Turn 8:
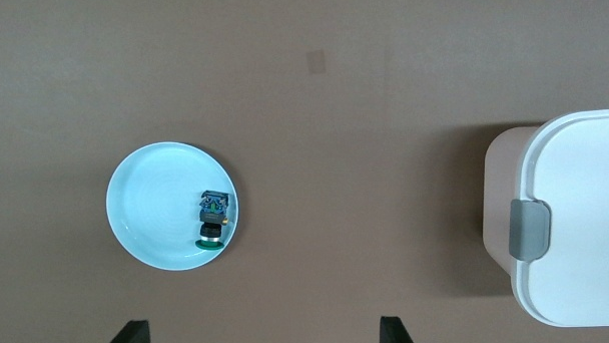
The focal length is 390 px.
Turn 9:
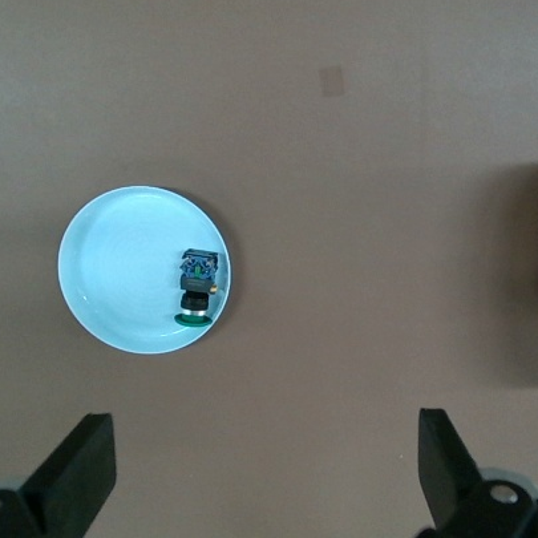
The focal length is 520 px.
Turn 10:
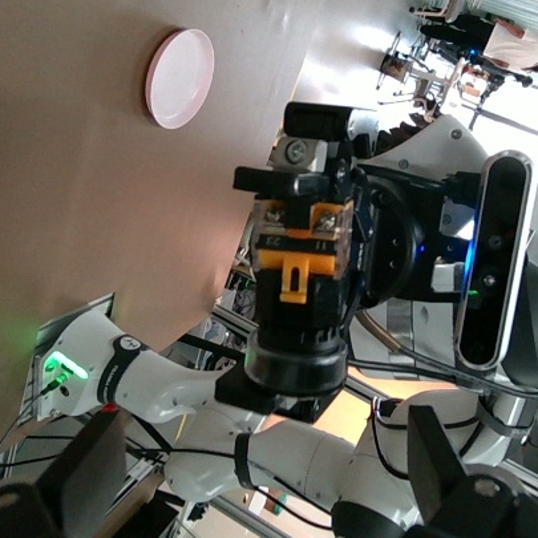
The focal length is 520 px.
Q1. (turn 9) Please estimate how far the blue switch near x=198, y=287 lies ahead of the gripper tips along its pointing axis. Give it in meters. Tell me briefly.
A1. The blue switch near x=198, y=287: 0.373 metres.

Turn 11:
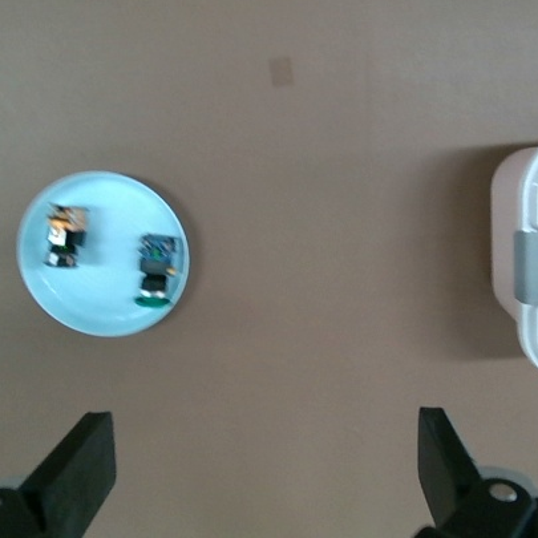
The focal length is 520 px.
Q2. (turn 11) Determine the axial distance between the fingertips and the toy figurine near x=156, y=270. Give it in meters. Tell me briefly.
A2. Around 0.396 metres to go.

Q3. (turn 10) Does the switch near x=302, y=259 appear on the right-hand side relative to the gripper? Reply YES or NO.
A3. YES

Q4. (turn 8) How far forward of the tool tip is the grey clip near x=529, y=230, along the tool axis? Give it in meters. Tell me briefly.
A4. Roughly 0.237 metres ahead of the tips.

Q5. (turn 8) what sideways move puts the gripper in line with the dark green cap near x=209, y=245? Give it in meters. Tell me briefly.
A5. For the dark green cap near x=209, y=245: 0.104 metres left.

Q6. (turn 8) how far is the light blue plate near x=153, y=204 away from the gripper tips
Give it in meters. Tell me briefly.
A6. Around 0.435 metres, I'd say.

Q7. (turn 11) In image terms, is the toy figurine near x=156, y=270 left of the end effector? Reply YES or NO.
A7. YES

